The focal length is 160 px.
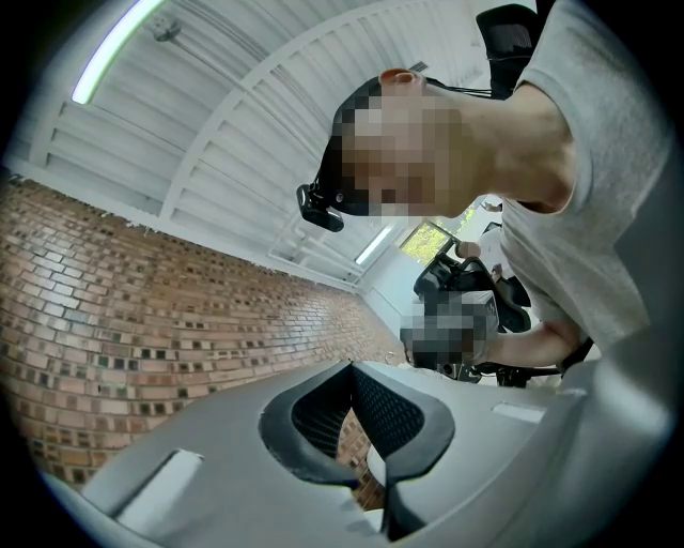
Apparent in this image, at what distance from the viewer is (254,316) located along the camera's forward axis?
43.60 inches

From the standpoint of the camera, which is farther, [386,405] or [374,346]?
[374,346]

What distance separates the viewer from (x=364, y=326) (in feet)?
7.764

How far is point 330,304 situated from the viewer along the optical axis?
86.29 inches

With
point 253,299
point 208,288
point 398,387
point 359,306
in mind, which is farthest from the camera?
point 359,306

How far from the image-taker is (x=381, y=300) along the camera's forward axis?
3289 millimetres

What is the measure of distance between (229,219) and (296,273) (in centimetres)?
106.8

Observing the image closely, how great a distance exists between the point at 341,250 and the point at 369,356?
5.835 ft

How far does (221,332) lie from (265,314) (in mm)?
413

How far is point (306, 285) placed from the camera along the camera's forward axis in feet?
7.007

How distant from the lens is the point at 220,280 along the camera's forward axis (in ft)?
3.592

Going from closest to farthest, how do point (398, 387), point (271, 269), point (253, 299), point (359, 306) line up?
point (398, 387), point (253, 299), point (271, 269), point (359, 306)

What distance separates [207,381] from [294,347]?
66.2 cm

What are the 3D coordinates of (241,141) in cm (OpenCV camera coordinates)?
(-87.1, -112.5, 100.1)

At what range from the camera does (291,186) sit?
1.573 m

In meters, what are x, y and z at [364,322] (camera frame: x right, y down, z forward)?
(0.340, 0.776, 2.508)

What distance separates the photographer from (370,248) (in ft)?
8.990

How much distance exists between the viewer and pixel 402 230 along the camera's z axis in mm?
3429

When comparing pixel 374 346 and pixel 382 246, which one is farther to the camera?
pixel 382 246

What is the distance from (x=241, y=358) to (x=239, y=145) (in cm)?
163.1

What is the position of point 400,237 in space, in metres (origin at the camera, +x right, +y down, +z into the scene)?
(1.292, -0.852, 3.528)

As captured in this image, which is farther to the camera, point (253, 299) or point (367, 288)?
point (367, 288)

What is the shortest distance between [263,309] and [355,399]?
1334 mm
